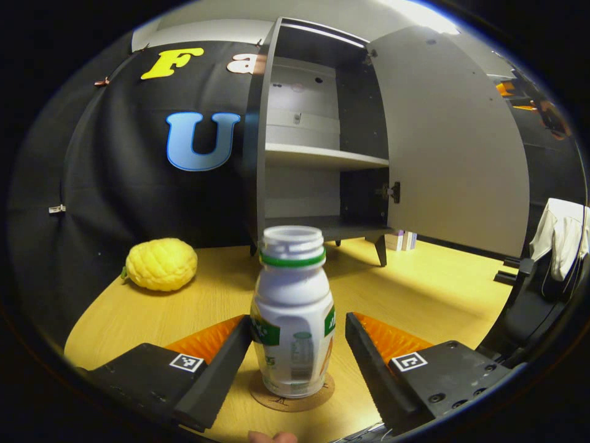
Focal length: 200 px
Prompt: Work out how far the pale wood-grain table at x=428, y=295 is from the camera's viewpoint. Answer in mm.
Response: 339 mm from the camera.

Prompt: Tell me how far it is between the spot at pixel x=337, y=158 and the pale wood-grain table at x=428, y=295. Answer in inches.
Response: It's about 16.0 in.

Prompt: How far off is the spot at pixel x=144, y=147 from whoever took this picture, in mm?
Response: Estimated at 548 mm.

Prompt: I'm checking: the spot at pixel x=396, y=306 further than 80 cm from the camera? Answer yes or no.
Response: No.

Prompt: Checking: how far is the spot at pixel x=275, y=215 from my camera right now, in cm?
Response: 62.3 cm.

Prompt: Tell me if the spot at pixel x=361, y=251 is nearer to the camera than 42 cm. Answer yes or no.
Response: No.

